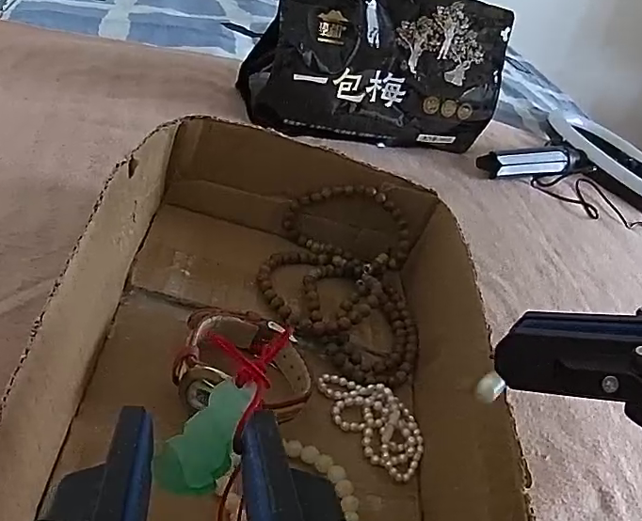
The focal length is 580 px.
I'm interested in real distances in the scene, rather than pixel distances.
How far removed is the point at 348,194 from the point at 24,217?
0.605 feet

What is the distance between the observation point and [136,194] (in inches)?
10.92

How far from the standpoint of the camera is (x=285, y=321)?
11.47 inches

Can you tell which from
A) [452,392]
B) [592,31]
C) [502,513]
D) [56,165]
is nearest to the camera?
[502,513]

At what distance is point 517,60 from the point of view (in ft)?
3.877

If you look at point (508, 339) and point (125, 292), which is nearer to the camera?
point (508, 339)

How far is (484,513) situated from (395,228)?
0.183m

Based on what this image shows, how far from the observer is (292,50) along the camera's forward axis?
1.419 feet

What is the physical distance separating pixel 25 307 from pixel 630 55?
2.280 m

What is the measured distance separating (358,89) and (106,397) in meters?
0.345

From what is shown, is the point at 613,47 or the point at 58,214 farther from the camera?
the point at 613,47

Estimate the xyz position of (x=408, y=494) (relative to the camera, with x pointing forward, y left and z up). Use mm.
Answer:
(242, -42, -102)

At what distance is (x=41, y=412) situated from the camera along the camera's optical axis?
17.3cm

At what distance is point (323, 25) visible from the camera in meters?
0.435

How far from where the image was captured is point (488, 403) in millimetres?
232

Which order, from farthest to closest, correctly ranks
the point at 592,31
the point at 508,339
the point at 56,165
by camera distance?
1. the point at 592,31
2. the point at 56,165
3. the point at 508,339

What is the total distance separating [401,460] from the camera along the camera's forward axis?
0.831ft

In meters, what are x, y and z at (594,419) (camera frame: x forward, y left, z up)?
(0.331, -0.178, -0.097)

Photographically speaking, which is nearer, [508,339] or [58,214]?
[508,339]

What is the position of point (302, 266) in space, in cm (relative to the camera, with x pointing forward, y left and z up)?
(33.3, 1.0, -0.3)

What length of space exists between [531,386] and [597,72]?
7.072 feet

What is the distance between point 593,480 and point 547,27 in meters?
1.865

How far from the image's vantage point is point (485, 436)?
224 millimetres
